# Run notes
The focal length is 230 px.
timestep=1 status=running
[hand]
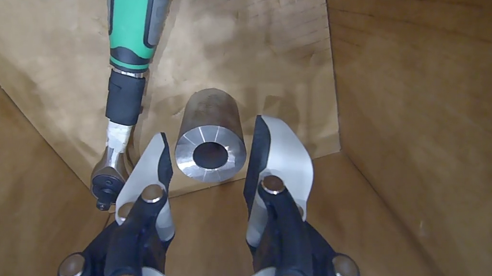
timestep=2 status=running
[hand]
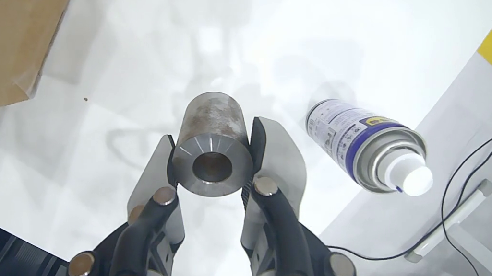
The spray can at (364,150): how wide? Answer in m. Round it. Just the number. 0.05
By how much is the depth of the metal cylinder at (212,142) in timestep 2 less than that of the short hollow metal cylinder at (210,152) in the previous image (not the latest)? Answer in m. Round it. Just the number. 0.03
